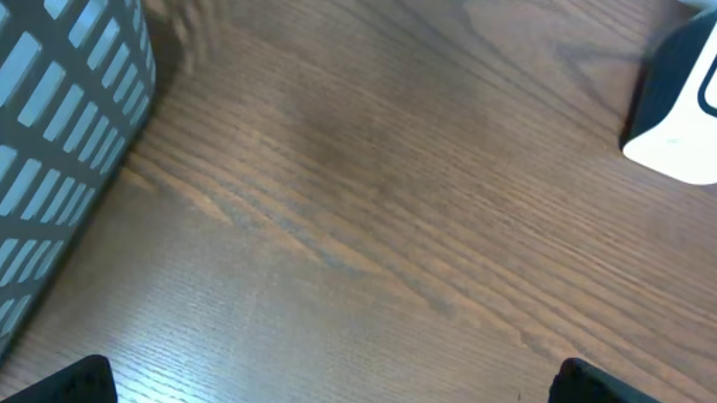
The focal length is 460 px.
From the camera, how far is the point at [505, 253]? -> 37.6 centimetres
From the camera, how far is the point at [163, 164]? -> 33.0 centimetres
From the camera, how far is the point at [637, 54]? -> 43.2 centimetres
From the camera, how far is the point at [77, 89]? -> 18.8 centimetres
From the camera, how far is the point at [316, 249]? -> 34.4 centimetres
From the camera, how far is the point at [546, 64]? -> 41.1 centimetres
